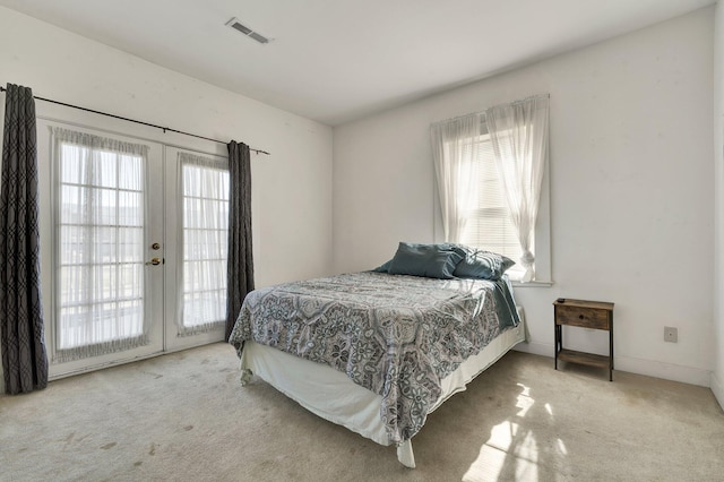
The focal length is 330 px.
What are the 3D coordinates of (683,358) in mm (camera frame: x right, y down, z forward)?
(2433, 885, 2465)

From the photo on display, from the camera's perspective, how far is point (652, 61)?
2596mm

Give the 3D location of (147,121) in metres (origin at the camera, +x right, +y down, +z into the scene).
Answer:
(-2.04, -1.14, 3.10)

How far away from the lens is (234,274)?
3621 mm

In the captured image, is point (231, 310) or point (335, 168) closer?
point (231, 310)

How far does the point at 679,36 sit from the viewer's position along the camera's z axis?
249 cm

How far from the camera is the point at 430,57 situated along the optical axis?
302cm

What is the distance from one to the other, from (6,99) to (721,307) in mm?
5154

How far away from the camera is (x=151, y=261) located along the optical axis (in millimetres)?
3107

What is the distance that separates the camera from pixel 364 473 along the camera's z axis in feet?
5.02

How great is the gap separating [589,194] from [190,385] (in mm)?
3665

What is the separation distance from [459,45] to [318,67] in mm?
1339

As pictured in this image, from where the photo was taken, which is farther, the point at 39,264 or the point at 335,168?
the point at 335,168

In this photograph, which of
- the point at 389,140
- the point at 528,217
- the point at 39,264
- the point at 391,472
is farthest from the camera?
the point at 389,140

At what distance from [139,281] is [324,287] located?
1875 mm

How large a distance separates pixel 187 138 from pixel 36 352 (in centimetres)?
219

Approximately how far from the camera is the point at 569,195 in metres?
2.96

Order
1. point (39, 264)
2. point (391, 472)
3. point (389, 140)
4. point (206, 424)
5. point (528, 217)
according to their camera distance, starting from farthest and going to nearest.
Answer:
point (389, 140)
point (528, 217)
point (39, 264)
point (206, 424)
point (391, 472)

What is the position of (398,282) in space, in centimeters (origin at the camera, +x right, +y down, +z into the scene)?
(32, 36, 283)

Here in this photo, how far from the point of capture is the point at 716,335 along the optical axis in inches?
90.8

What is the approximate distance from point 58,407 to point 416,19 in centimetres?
373

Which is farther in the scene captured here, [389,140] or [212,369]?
[389,140]

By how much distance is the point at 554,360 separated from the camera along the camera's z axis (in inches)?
112
